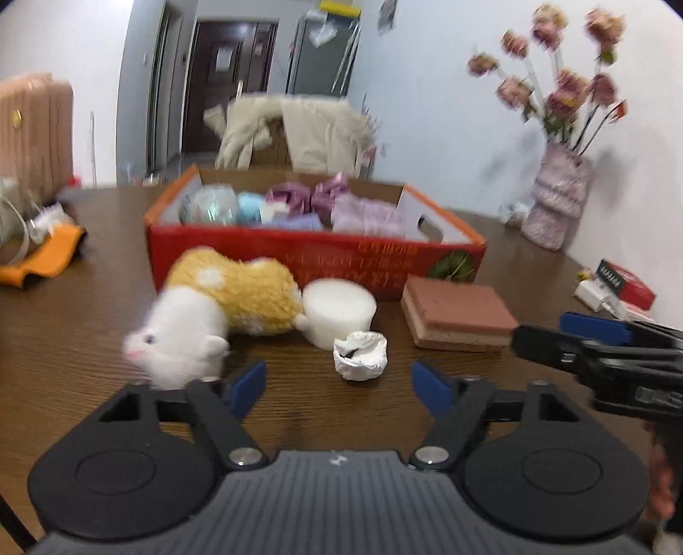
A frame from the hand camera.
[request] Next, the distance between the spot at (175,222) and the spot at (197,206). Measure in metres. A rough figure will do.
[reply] Straight line: 0.04 m.
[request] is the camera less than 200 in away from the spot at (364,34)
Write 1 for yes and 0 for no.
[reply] 1
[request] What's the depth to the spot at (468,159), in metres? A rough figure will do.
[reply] 1.03 m, roughly.
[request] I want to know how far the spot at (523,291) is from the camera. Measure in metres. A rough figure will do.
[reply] Depth: 0.40 m.
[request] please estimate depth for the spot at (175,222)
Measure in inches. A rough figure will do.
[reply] 11 in.
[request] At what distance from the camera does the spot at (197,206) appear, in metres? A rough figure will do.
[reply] The spot at (197,206) sits about 0.31 m away.
